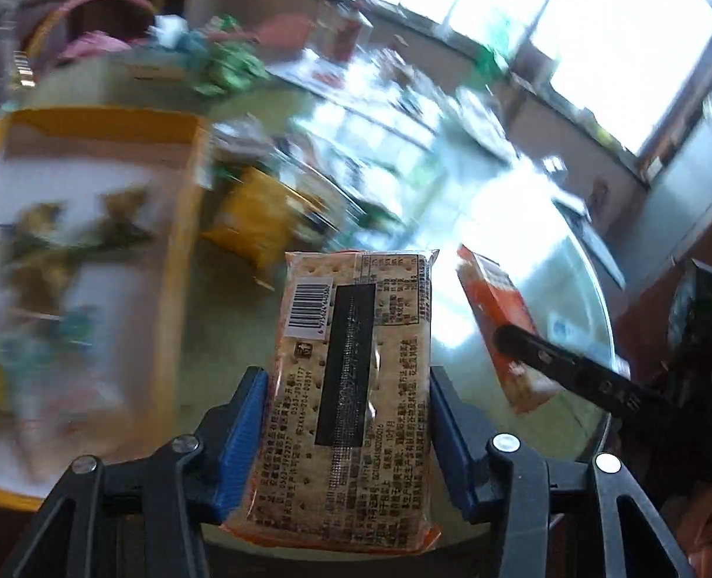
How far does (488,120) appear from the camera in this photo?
0.676m

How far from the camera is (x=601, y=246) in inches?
27.66

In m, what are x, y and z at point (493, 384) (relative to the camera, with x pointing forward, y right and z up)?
(0.315, 0.129, -0.090)

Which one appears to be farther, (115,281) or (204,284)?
(204,284)

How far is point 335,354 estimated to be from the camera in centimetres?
10.9

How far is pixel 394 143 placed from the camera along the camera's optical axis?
0.515 m

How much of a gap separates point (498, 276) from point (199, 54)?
0.504 metres

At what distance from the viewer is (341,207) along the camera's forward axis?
30.2 cm

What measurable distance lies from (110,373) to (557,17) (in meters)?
1.898

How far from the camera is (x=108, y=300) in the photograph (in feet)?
0.610

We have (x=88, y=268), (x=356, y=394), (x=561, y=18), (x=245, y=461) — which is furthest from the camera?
(x=561, y=18)

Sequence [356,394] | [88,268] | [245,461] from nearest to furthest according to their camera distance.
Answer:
[245,461] < [356,394] < [88,268]

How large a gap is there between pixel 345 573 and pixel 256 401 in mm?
165

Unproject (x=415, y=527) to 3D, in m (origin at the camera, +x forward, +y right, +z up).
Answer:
(0.080, 0.016, -0.064)

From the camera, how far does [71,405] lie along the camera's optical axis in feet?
0.437

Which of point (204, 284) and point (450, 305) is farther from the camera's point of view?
point (450, 305)

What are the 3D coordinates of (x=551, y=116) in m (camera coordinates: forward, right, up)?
(1.308, 0.884, 0.765)

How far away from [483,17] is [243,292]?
1.735m

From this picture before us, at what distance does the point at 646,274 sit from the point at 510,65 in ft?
3.556

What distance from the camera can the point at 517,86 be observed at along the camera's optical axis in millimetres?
708

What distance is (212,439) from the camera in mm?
77

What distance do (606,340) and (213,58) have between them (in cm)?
69.8

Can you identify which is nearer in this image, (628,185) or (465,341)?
(465,341)
